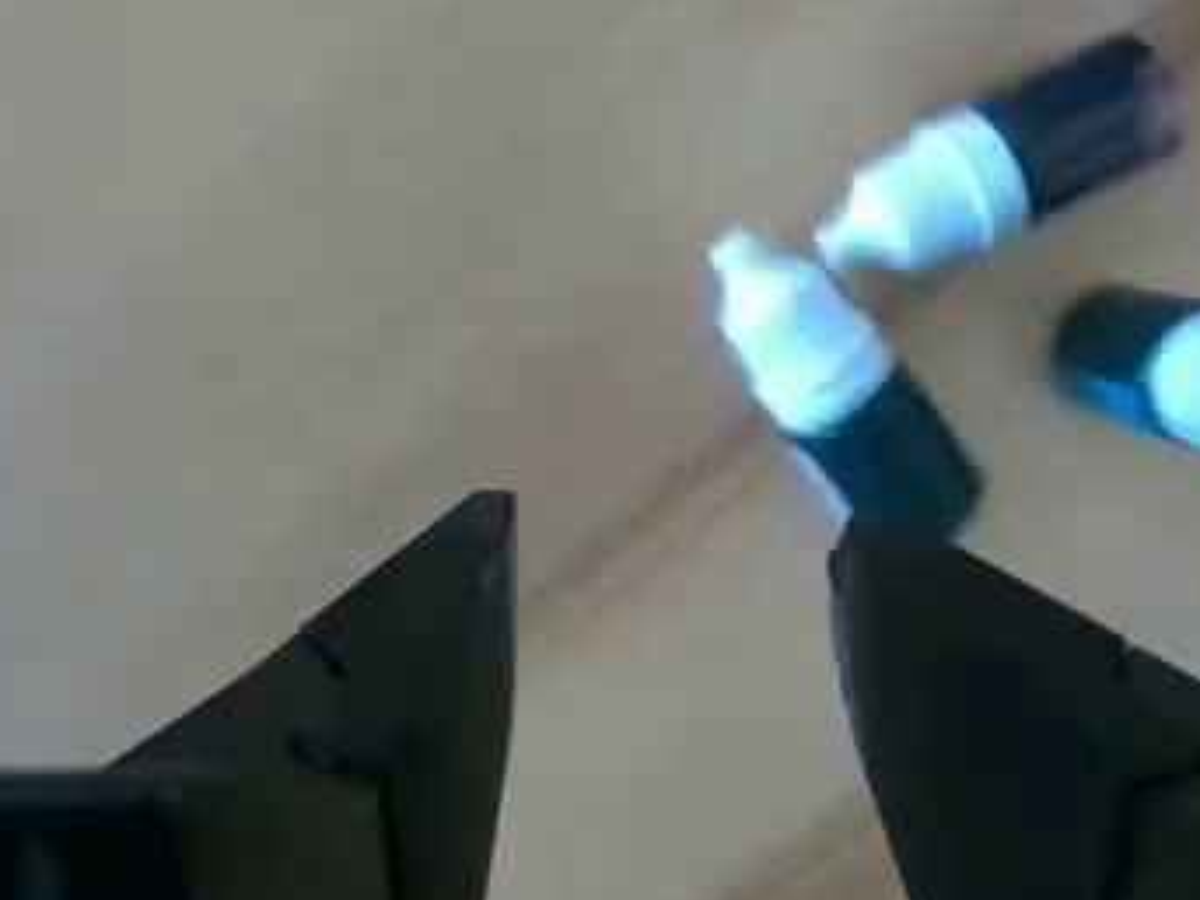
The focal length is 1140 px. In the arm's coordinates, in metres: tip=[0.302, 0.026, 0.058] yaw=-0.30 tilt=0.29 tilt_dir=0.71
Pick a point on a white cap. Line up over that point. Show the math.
White cap: pixel (802, 337)
Going straight down, the gripper lands at: (629, 482)
Gap right in the image ~ 0.020 m
Gap up in the image ~ 0.018 m
Image right, in the arm's axes = (cos(yaw), sin(yaw)) = (cos(-0.30), sin(-0.30)) = (0.955, -0.296)
Image up, in the arm's axes = (-sin(yaw), cos(yaw)) = (0.296, 0.955)
Move = gap right * image right + gap up * image up = 0.020 * (0.955, -0.296) + 0.018 * (0.296, 0.955) = (0.024, 0.011) m
Goal = tip + move = (0.302, 0.026) + (0.024, 0.011) = (0.326, 0.037) m
Length of the move = sqrt(0.024**2 + 0.011**2) = 0.026 m
Lined up already (within 0.02 m)? 0.026 >= 0.02, so no
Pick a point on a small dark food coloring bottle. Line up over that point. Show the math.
Small dark food coloring bottle: pixel (1012, 152)
Going straight down, the gripper lands at: (629, 482)
Gap right in the image ~ 0.043 m
Gap up in the image ~ 0.040 m
Image right, in the arm's axes = (cos(yaw), sin(yaw)) = (cos(-0.30), sin(-0.30)) = (0.955, -0.296)
Image up, in the arm's axes = (-sin(yaw), cos(yaw)) = (0.296, 0.955)
Move = gap right * image right + gap up * image up = 0.043 * (0.955, -0.296) + 0.040 * (0.296, 0.955) = (0.053, 0.025) m
Goal = tip + move = (0.302, 0.026) + (0.053, 0.025) = (0.355, 0.051) m
Length of the move = sqrt(0.053**2 + 0.025**2) = 0.059 m
Lined up already (within 0.02 m)? 0.059 >= 0.02, so no
